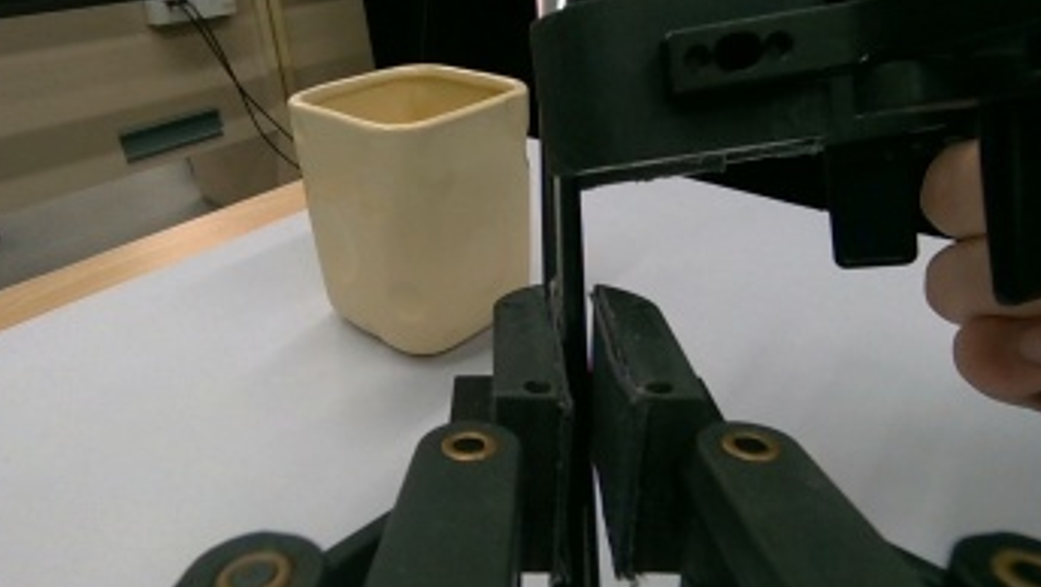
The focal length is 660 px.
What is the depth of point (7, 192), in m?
1.19
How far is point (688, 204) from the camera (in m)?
0.43
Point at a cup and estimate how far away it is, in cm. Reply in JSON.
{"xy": [407, 131], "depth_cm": 23.5}
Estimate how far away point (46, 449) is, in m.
0.26
